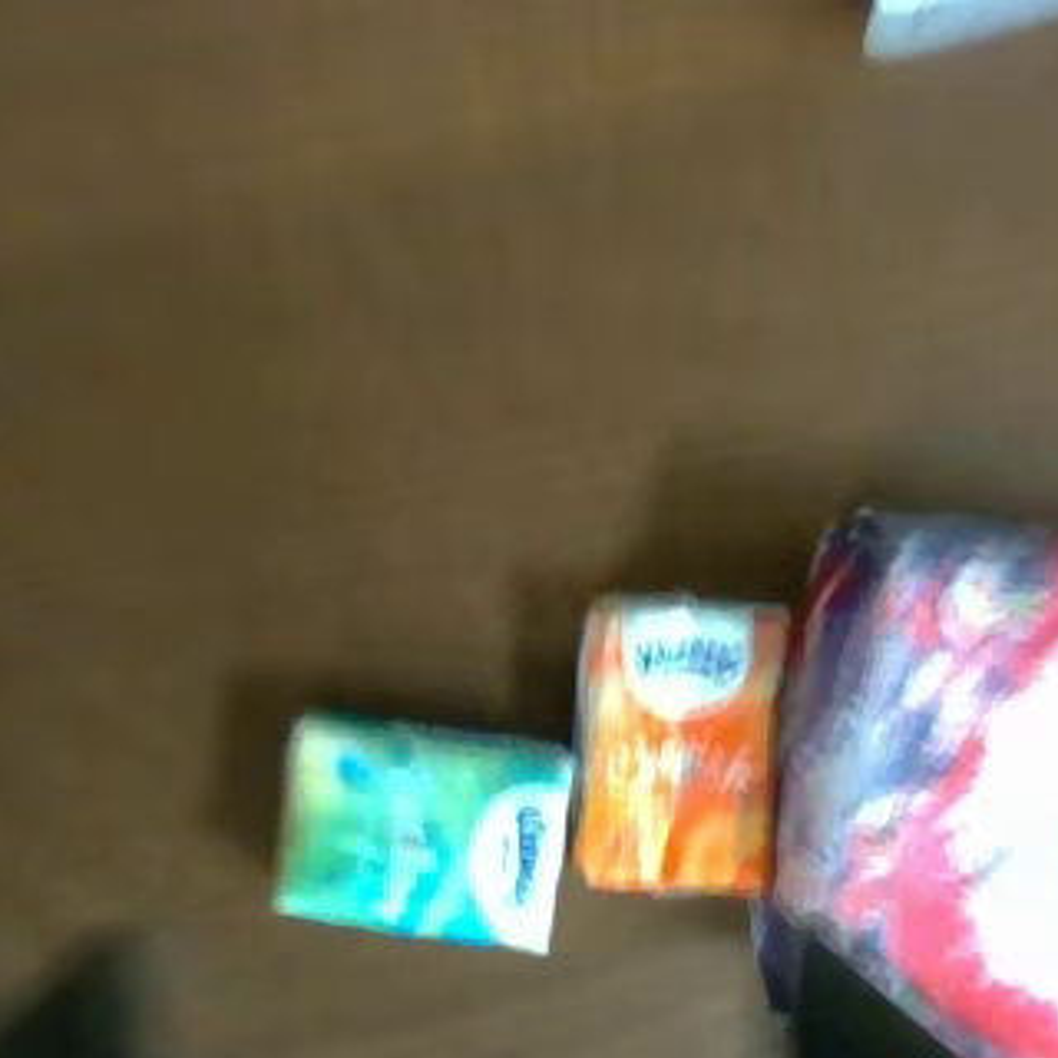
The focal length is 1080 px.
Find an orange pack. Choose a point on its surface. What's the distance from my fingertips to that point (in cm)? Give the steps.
Where the fingertips would meet: pixel (456, 977), depth: about 9.5 cm
Orange pack: pixel (679, 656), depth: about 28.2 cm
Forward = object depth - fingertip depth = 28.2 - 9.5 = 18.7 cm
Right of the fingertips: about 5.7 cm
Down from the fingertips: about -1.8 cm
Total distance = sqrt(forward^2 + right^2 + down^2) = sqrt(18.7^2 + 5.7^2 + (-1.8)^2) = 19.6 cm
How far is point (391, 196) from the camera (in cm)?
30.2
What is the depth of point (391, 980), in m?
0.309
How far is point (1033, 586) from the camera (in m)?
0.251
